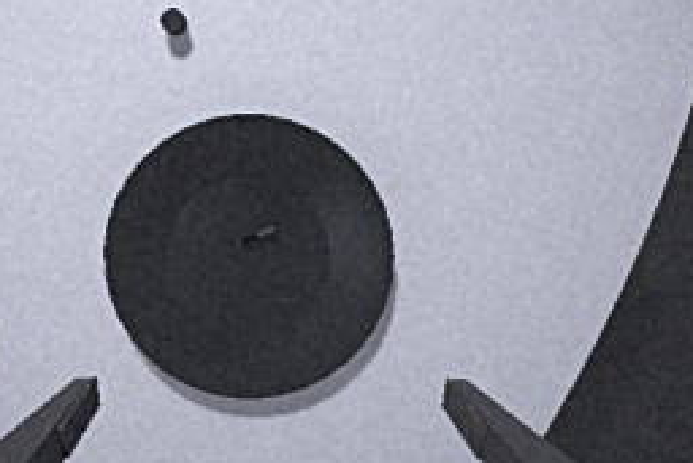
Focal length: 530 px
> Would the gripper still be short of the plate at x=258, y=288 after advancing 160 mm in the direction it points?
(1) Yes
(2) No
1
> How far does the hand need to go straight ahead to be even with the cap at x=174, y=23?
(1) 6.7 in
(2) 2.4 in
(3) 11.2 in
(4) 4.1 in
3
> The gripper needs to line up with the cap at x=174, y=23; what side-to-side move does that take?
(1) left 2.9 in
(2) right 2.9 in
1
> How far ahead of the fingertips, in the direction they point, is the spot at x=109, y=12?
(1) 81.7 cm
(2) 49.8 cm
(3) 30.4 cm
3
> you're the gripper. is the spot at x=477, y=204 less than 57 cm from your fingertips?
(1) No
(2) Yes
2
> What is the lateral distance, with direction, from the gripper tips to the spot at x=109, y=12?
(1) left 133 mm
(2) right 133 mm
1
